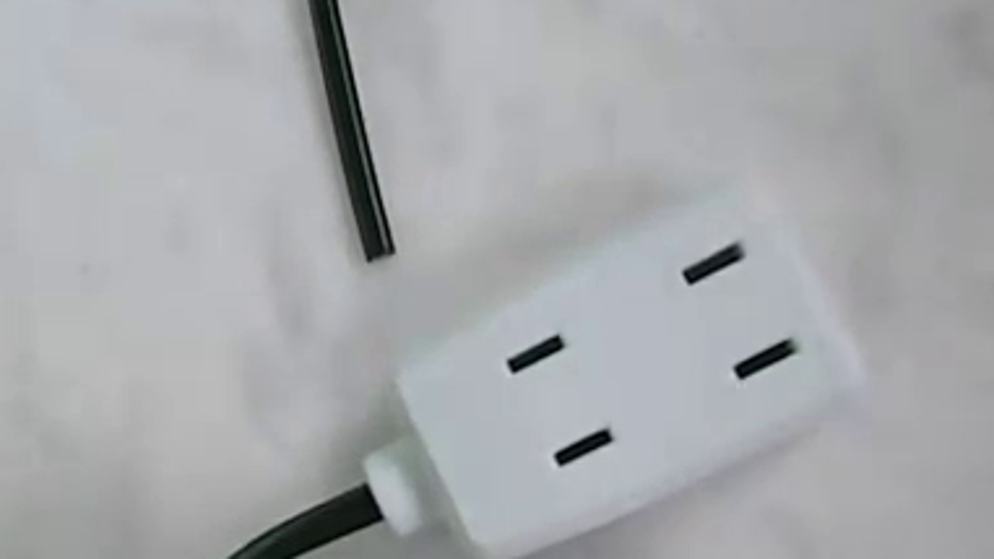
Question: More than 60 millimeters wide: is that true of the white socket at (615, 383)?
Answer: no

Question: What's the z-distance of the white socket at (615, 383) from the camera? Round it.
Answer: 13 centimeters

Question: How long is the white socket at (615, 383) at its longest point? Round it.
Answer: 5 centimeters

